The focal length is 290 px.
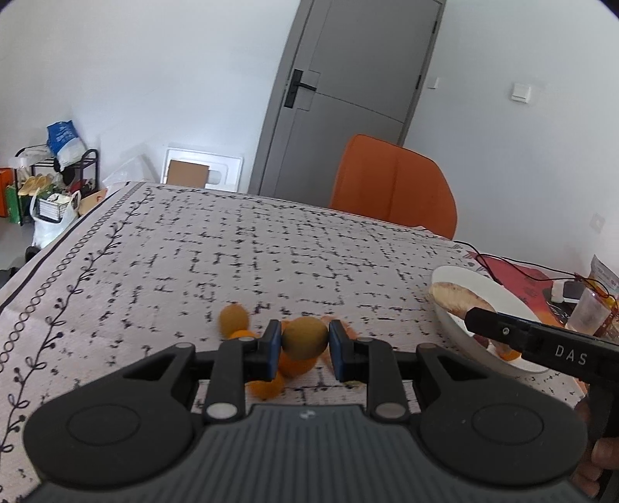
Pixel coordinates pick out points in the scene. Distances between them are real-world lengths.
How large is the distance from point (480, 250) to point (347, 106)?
110.1 centimetres

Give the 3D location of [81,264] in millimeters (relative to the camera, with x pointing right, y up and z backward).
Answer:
(-226, -6, -223)

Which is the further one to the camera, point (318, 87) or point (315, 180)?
point (315, 180)

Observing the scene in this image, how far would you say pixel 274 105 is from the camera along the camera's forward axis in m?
1.458

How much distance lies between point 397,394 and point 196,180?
168.9cm

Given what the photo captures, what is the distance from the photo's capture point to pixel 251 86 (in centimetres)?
138.6

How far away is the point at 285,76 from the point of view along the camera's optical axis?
137.8 cm

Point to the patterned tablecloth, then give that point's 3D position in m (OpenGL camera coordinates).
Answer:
(232, 252), at (-0.086, 0.007, -0.324)

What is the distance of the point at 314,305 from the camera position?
0.285 metres

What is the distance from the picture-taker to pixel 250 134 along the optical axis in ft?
5.041

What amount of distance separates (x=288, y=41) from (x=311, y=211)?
4.445 feet

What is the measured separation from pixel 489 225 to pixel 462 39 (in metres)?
1.131

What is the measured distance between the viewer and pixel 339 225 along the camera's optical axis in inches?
19.54

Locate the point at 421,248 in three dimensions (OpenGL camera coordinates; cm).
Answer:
(20.8, 1.8, -49.8)

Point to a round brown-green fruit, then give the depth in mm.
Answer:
(306, 337), 135 mm

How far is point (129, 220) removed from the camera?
1.050ft

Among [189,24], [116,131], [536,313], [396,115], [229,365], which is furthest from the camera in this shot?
[396,115]

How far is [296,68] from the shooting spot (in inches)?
53.70

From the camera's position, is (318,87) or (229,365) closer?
(229,365)
